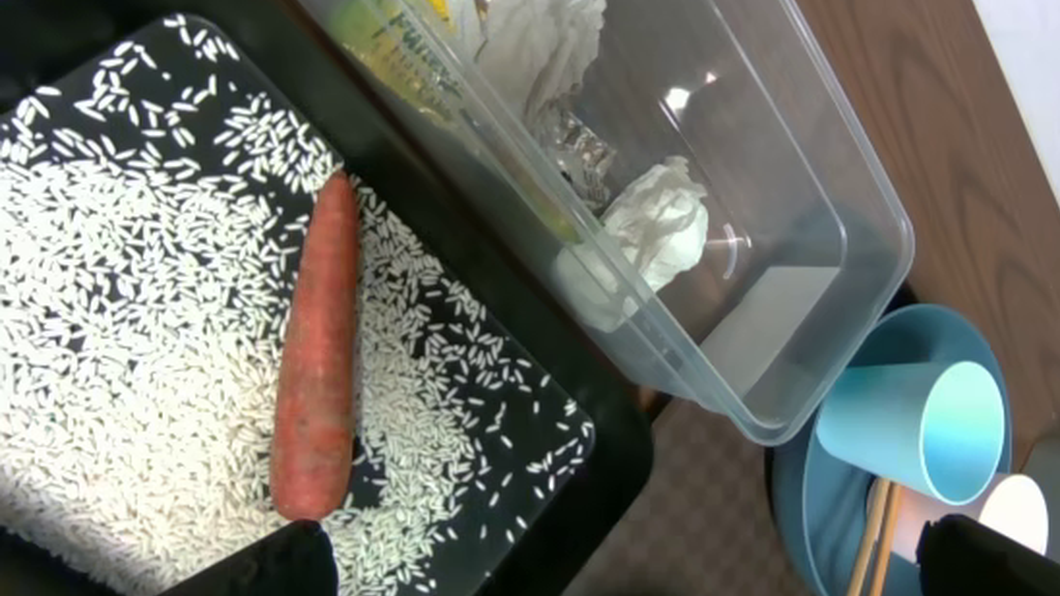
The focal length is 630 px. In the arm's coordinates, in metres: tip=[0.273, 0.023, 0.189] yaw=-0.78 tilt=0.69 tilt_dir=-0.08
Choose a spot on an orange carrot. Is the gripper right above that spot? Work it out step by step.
Orange carrot: at (312, 446)
Going straight down, the gripper lands at: (370, 394)
Gap right in the picture ≈ -0.025 m
Gap up in the picture ≈ -0.015 m
Picture right, in the arm's axes = (cos(yaw), sin(yaw)) = (cos(-0.78), sin(-0.78)) = (0.711, -0.703)
Picture up, in the arm's axes = (-sin(yaw), cos(yaw)) = (0.703, 0.711)
Move = gap right * picture right + gap up * picture up = -0.025 * (0.711, -0.703) + (-0.015) * (0.703, 0.711) = (-0.028, 0.007) m
Target = tip + move = (0.273, 0.023) + (-0.028, 0.007) = (0.245, 0.030) m
Distance to move = sqrt((-0.028)^2 + 0.007^2) = 0.029 m
Lined up (within 0.02 m)? 0.029 >= 0.02, so no
